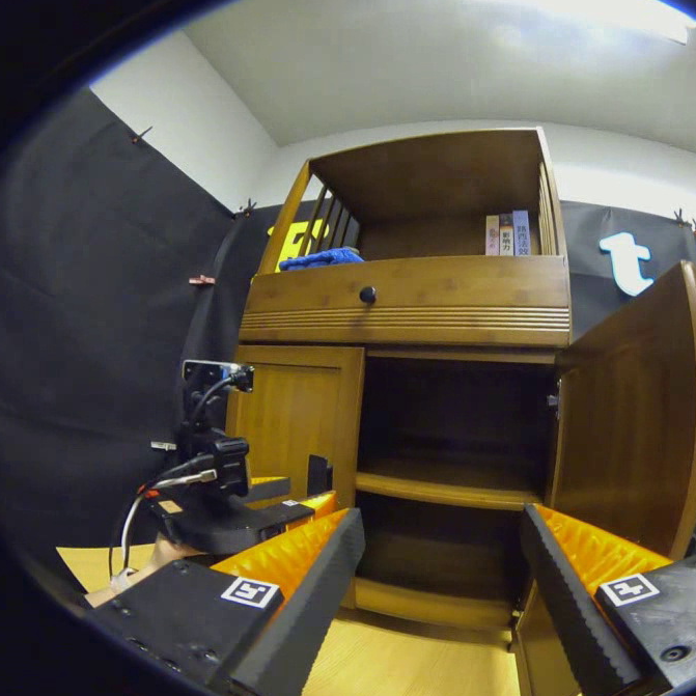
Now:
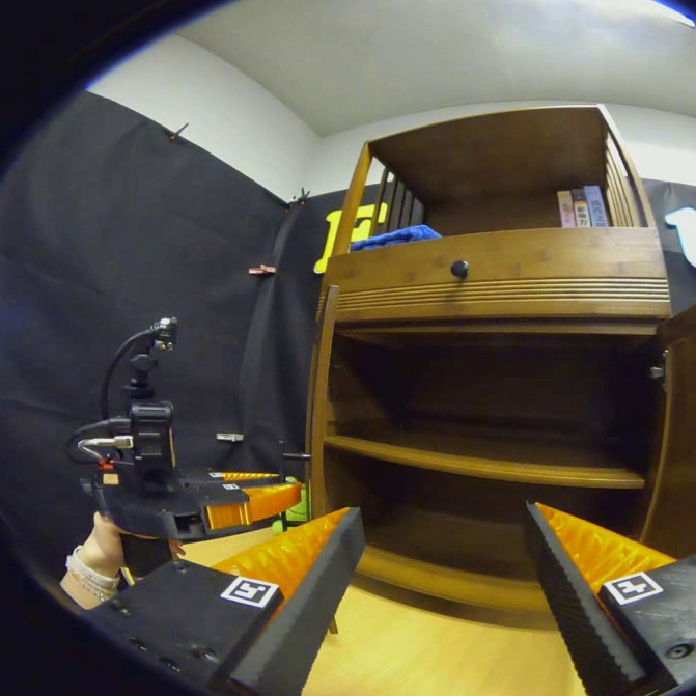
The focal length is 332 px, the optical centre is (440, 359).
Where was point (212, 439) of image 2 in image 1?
[146, 447]
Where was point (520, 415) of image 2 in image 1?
[437, 434]
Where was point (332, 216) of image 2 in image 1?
[271, 230]
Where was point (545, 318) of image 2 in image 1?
[444, 345]
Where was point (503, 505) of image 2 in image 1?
[414, 523]
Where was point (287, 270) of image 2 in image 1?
[226, 282]
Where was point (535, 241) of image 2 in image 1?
[446, 268]
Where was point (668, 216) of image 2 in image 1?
[603, 241]
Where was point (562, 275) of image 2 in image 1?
[465, 303]
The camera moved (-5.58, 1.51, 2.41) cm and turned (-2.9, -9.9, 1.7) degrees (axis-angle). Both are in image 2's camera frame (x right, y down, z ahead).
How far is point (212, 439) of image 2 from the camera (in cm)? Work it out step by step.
Match in image 1: (146, 447)
Lens distortion: too large to triangulate
Depth ≈ 90.4 cm
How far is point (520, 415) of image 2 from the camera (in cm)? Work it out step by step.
Match in image 1: (437, 434)
Lens distortion: too large to triangulate
Depth ≈ 77.2 cm
